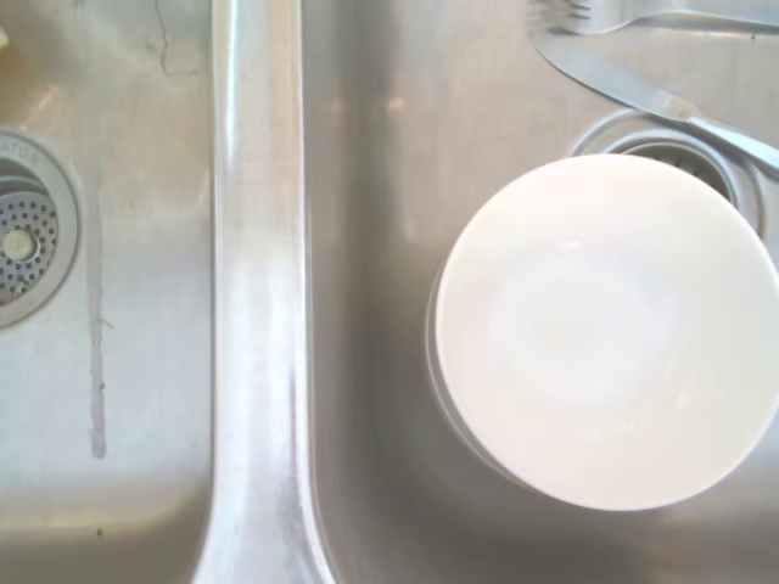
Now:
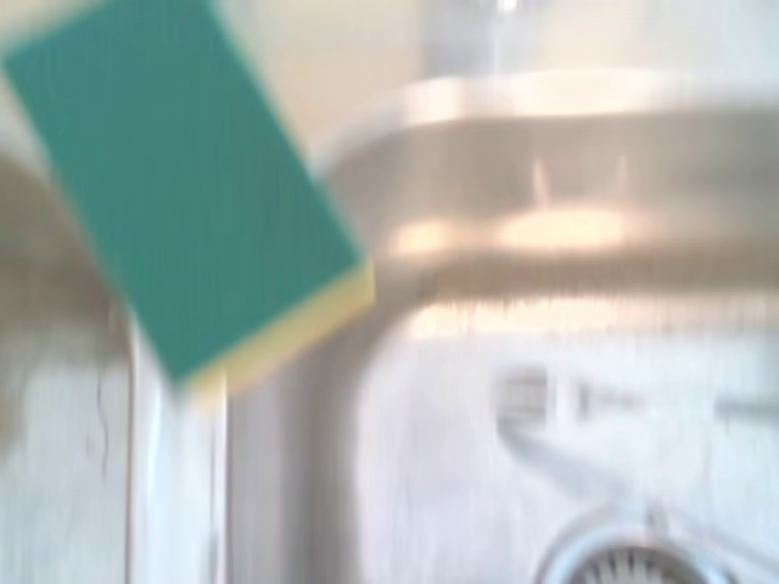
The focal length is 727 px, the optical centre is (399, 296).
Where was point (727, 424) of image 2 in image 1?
[753, 34]
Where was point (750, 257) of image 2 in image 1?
out of view
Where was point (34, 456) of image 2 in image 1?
[98, 54]
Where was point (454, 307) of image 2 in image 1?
out of view
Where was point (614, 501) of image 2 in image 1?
[642, 105]
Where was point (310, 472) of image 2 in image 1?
[356, 70]
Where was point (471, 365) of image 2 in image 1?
out of view
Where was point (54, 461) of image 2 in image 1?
[116, 59]
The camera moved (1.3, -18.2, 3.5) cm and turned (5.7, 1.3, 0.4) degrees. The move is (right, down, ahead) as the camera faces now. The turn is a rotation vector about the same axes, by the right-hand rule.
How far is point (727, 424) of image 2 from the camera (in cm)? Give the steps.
Match in image 1: (753, 34)
Lens distortion: small
With the camera's turn undone = (753, 34) rotated by (-5.7, -1.3, -0.4) degrees = (721, 113)
Shift in y = 113 - 424 = -311 px
Pixels from centre = 113 - 296 = -183 px
Depth = (focal length · move down - pixels from centre · move ahead) / shift = (727 · (-18.2) - (-183) · 3.5) / (-311) = (-13231.4 - (-640.5)) / (-311) = -12590.9 / (-311) = 40.5 cm
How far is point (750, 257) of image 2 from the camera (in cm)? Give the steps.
Match in image 1: out of view, so can't triangulate
Depth by eye ≈ 42.1 cm
